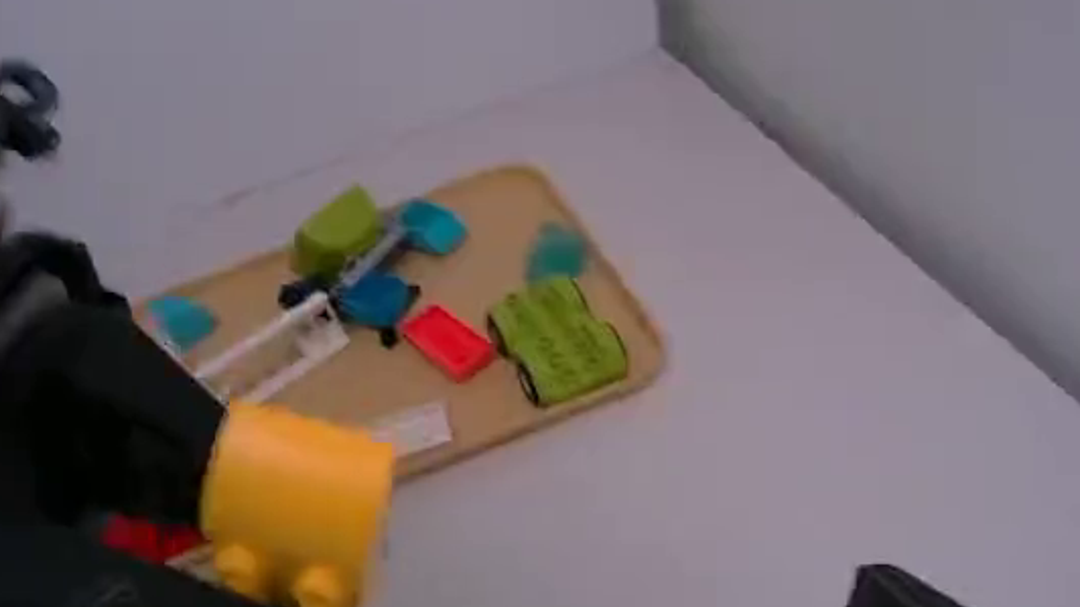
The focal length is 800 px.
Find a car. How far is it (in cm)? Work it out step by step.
Position in the image: (567, 354)
Opposite edges: (515, 367), (595, 318)
Size in pixels = √((595 − 515)² + (367 − 318)²) = 94 px
Real size ≈ 5.6 cm
Depth = focal length × real size / size in pixels = 800 × 5.6 / 94 = 47.7 cm
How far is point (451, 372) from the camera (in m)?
0.50
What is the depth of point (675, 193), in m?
0.60
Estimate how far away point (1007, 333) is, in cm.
46.4
